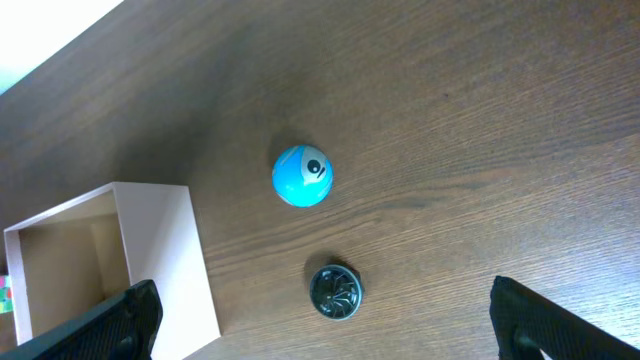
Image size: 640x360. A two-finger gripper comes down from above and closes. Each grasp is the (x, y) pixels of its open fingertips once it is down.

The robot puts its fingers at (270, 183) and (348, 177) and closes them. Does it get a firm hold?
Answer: Yes

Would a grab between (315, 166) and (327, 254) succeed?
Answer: No

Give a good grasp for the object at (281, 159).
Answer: [[300, 216], [314, 137]]

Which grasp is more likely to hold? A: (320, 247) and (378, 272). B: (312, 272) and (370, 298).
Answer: B

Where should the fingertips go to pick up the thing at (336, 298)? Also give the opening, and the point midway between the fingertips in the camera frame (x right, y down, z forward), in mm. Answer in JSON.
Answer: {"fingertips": [[317, 259], [363, 319]], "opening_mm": 73, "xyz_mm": [23, 111, 329]}

